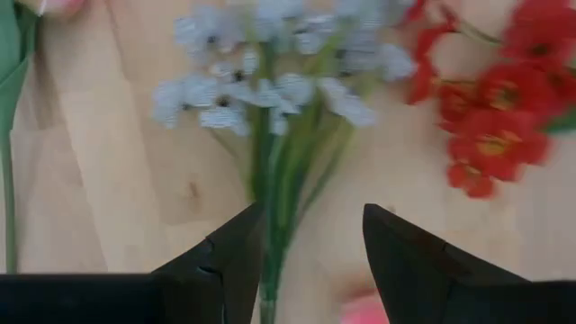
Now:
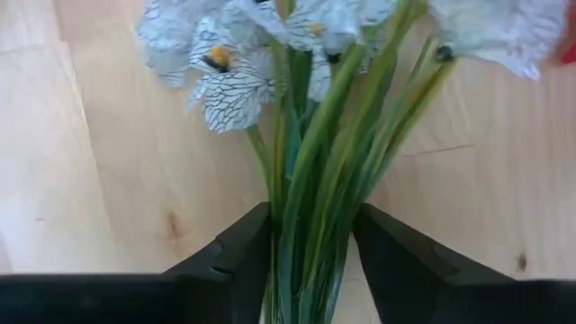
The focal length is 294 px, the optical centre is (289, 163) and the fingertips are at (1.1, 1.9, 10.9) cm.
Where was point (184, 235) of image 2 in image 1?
[201, 196]
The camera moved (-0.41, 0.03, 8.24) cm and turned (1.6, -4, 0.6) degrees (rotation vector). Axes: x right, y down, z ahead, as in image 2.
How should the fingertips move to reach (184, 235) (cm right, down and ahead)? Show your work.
Match in image 1: (201, 196)
Lens distortion: small
Without the rotation = (201, 196) rotated by (-1.6, 4, -0.6) degrees = (223, 204)
Parallax in x = 223 - 184 = 39 px
Pixels from centre = 223 - 289 = -66 px
Depth = (focal length * move right - pixels from centre * move ahead) / parallax = (294 * (-0.41) - (-66) * 8.24) / 39 = (-120.54 - (-543.84)) / 39 = 423.3 / 39 = 10.9 cm
Right of the camera = (x - centre x) * depth / focal length = (184 - 289) * 10.9 / 294 = -3.9 cm
Down from the camera = (y - centre y) * depth / focal length = (235 - 163) * 10.9 / 294 = 2.7 cm
Offset = (right, down, depth) - fingertips = (-3.9, 2.7, 10.9) - (1.1, 1.9, 10.9) = (-5.0, 0.8, 0.0) cm
If I closed now, would that point be between the fingertips? maybe
